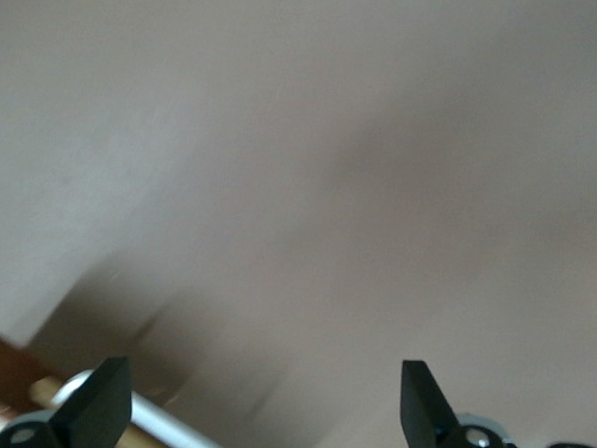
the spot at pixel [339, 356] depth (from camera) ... 23 in
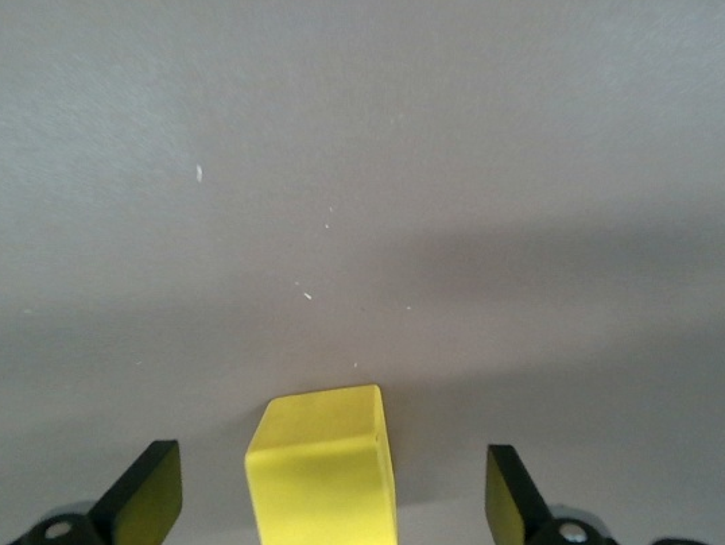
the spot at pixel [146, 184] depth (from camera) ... 9 in
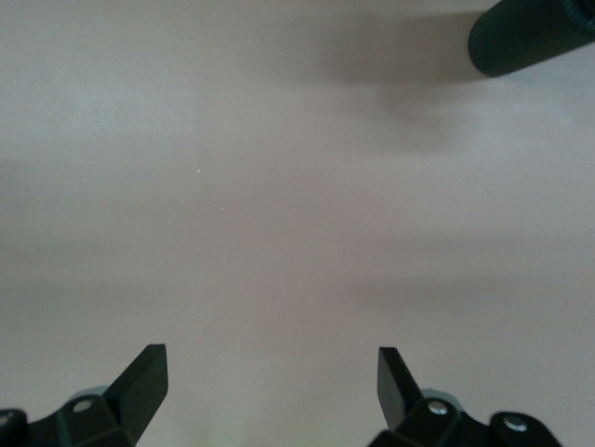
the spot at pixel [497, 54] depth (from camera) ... 18 in
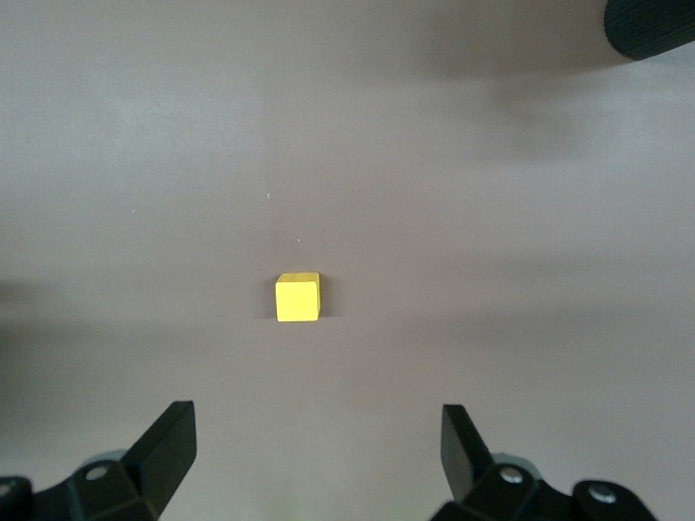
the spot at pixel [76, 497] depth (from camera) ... 4 in
